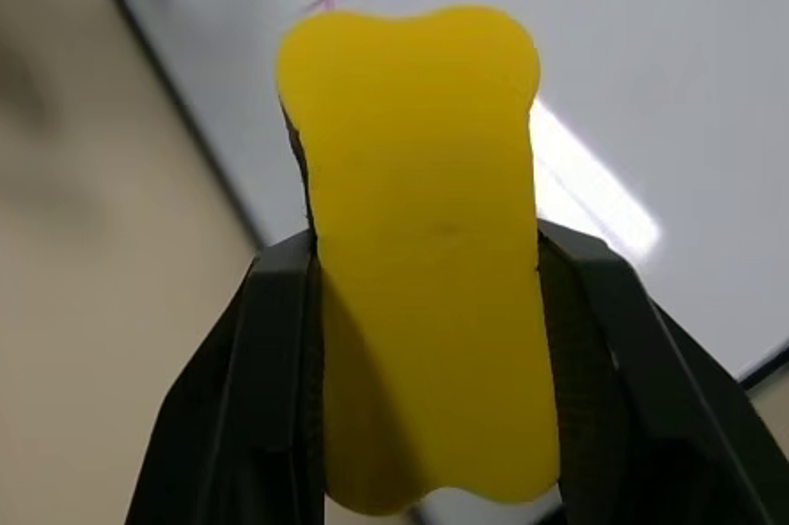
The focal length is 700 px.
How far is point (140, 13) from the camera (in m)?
0.27
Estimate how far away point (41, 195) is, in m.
0.22
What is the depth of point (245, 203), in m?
0.23
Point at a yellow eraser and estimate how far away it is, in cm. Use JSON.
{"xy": [405, 109], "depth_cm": 9.4}
